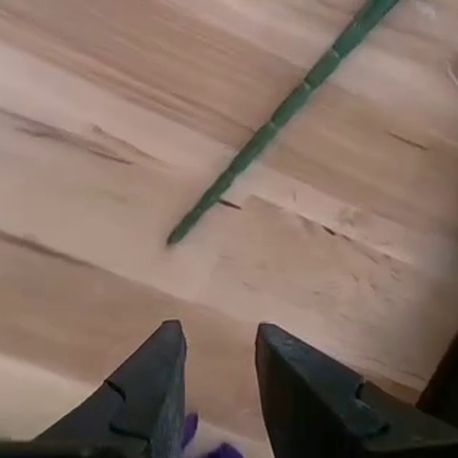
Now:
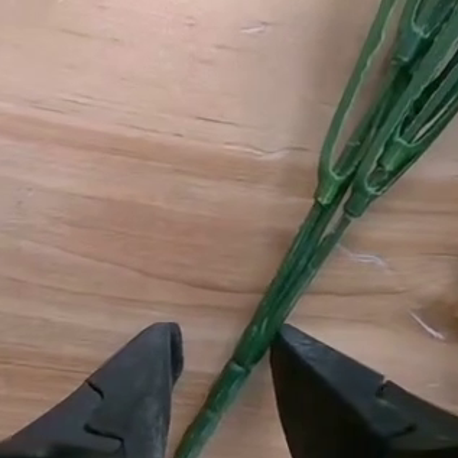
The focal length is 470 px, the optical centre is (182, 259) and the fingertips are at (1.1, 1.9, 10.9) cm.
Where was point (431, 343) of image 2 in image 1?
[452, 87]
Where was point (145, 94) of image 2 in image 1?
out of view
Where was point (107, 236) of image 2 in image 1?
out of view
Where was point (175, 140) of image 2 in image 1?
out of view
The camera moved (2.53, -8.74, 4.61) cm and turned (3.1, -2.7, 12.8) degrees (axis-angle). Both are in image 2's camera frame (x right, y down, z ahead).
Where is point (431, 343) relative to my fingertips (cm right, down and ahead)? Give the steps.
Match in image 1: (452, 87)
Lens distortion: small
Corrected for the turn = (452, 87) rotated by (-3.1, 2.7, -12.8) degrees = (433, 53)
Parallax in y = 53 - 343 = -290 px
Pixels from centre = 53 - 259 = -206 px
Depth = (focal length · move down - pixels from centre · move ahead) / parallax = (470 · (-8.74) - (-206) · 4.61) / (-290) = (-4107.8 - (-949.66)) / (-290) = -3158.14 / (-290) = 10.9 cm
Right of the camera = (x - centre x) · depth / focal length = (431 - 182) · 10.9 / 470 = 5.8 cm
Down from the camera = (y - centre y) · depth / focal length = (343 - 259) · 10.9 / 470 = 1.9 cm
From the fingertips = (right, down, depth) - fingertips = (5.8, 1.9, 10.9) - (1.1, 1.9, 10.9) = (4.7, 0.0, 0.0) cm
Between the fingers? maybe
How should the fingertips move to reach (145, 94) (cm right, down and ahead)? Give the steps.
Match in image 1: out of view, so can't triangulate
Depth ≈ 9.3 cm
Right of the camera = (x - centre x) · depth / focal length = (145 - 182) · 9.3 / 470 = -0.7 cm
Down from the camera = (y - centre y) · depth / focal length = (94 - 259) · 9.3 / 470 = -3.3 cm
From the fingertips = (right, down, depth) - fingertips = (-0.7, -3.3, 9.3) - (1.1, 1.9, 10.9) = (-1.8, -5.2, -1.6) cm
Between the fingers? no
